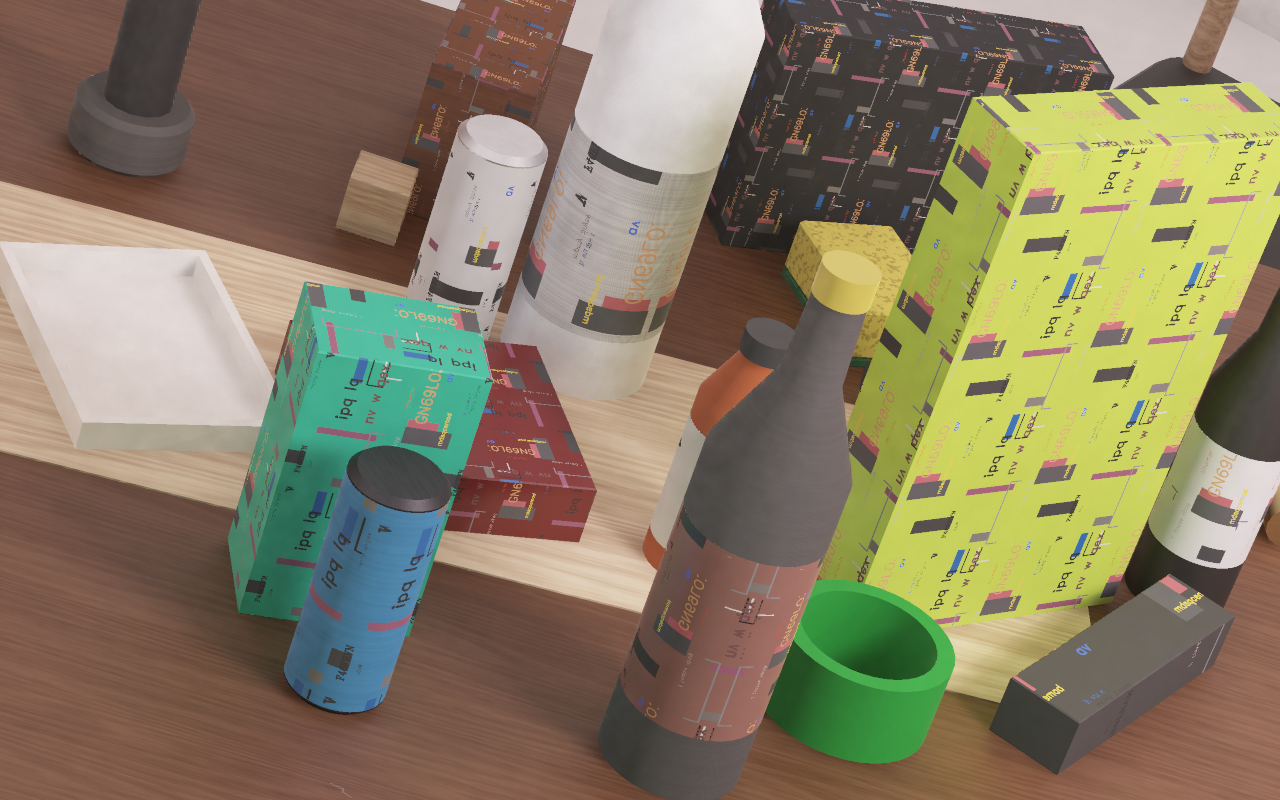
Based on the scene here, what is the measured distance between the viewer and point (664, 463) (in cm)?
243.9

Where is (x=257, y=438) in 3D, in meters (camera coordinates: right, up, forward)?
(-0.197, -0.020, 2.218)

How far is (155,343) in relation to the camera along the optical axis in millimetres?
2381

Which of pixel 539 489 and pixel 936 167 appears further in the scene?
pixel 936 167

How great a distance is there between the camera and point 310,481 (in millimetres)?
2158

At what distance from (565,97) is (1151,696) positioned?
0.64 m

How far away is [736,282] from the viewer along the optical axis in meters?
2.64

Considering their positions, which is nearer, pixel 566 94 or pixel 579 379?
pixel 579 379

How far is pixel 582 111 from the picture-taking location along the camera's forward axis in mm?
2408

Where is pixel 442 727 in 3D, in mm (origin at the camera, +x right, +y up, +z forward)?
(-100, -165, 2168)

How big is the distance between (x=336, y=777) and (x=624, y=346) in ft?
1.43

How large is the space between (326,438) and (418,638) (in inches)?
5.46

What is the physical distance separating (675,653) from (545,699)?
0.11 m

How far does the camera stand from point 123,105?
2.52 metres

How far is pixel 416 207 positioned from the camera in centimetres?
259.1

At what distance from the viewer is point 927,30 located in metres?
2.65

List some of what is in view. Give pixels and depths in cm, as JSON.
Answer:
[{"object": "tray", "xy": [138, 346], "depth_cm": 237.4}]

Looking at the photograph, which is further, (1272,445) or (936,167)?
(936,167)
